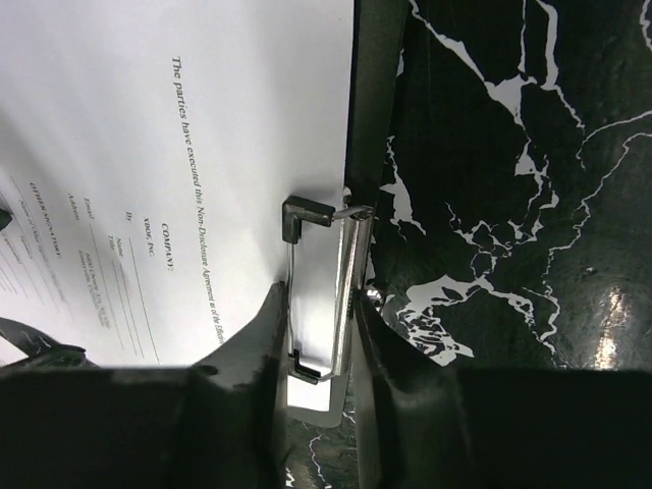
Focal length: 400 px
The sideways correction needed to align the end effector with the metal clip at (300, 209) is 8 millimeters left.
The lateral move that lines the hand up with the page at (164, 122) is 52 millimeters left.
In the pointing direction, the distance still to close between the jaws and the metal clip at (300, 209) is 9 millimeters.
In the gripper's forward direction, the gap from the tips to the page at (164, 122) measures 33 millimeters.
